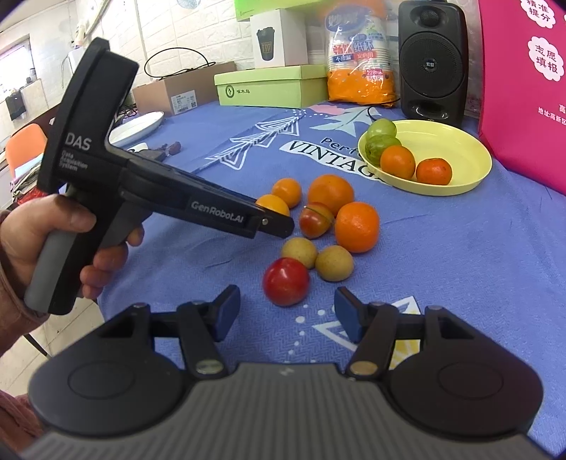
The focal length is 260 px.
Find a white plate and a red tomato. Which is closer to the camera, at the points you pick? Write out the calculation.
White plate: at (119, 133), depth: about 62.7 cm
Red tomato: at (286, 278), depth: about 16.0 cm
Depths: 16.0 < 62.7
Closer: red tomato
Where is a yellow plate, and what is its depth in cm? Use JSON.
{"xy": [429, 139], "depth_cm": 34.5}
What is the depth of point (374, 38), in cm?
40.7
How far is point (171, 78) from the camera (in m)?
0.60
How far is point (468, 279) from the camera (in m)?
0.17
